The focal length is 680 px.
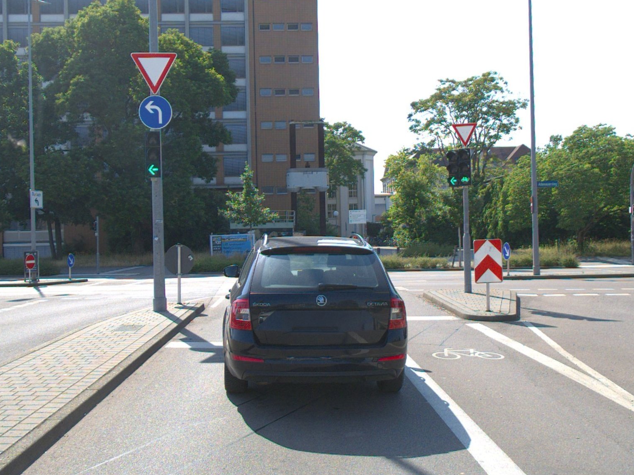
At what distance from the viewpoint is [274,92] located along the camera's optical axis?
257 feet

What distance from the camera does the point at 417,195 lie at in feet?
248

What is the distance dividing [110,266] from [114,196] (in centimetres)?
482

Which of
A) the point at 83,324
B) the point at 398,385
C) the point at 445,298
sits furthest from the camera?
the point at 445,298

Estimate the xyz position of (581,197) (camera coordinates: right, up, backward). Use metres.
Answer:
(16.05, 2.34, -41.40)

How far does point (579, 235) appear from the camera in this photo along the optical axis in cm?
4603

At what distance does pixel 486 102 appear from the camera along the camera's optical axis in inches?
2675

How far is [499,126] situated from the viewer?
6870 cm

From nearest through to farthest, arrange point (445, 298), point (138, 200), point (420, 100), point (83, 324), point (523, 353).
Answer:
point (523, 353), point (83, 324), point (445, 298), point (138, 200), point (420, 100)

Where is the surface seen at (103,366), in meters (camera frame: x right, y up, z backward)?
(-2.26, -1.31, -7.13)

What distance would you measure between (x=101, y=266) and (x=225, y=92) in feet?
54.6

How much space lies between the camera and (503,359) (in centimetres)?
824

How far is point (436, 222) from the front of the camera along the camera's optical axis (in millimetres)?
69857

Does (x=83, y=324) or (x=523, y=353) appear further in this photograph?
(x=83, y=324)

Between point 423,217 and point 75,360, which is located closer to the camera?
point 75,360

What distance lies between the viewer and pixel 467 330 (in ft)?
35.3

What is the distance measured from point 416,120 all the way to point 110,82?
30.9m

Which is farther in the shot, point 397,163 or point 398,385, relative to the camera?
point 397,163

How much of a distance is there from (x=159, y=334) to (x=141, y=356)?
161 centimetres

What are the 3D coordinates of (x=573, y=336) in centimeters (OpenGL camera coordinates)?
(378, -139, -1006)

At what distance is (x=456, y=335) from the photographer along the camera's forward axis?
10060mm

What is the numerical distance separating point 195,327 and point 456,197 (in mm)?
28868

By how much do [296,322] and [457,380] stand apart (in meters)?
2.55
